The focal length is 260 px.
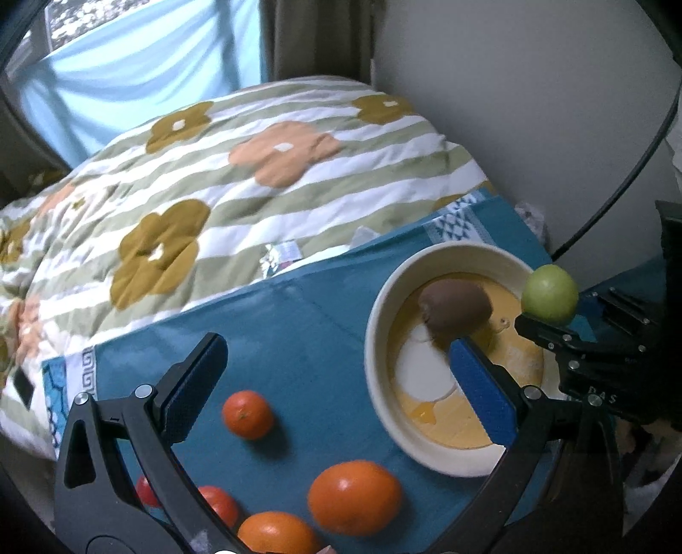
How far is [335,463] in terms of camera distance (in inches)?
5.91

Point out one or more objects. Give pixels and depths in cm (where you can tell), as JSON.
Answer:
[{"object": "bowl", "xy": [380, 324], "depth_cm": 18.1}, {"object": "kiwi", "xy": [454, 309], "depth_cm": 17.9}, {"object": "oranges", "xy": [354, 497]}]

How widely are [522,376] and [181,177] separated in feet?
2.514

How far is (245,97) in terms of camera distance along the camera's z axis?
2.545 feet

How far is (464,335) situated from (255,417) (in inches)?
6.61

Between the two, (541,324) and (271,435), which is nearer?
(541,324)

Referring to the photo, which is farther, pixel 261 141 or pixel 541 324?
pixel 261 141

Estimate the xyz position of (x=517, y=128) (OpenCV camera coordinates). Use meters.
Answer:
(0.545, -0.404, 0.586)

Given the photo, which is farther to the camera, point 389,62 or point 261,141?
point 389,62

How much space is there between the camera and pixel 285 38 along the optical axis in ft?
2.719

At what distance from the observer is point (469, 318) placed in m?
0.179

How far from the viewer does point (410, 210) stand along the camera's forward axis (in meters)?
0.518

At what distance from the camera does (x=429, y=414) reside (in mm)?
166

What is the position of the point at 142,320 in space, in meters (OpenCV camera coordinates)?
(-0.361, 0.111, 0.371)

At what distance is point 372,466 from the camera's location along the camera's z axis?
12.5 cm

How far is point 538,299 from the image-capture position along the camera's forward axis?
0.143m

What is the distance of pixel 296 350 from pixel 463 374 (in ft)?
0.458

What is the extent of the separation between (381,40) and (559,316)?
4.253 ft
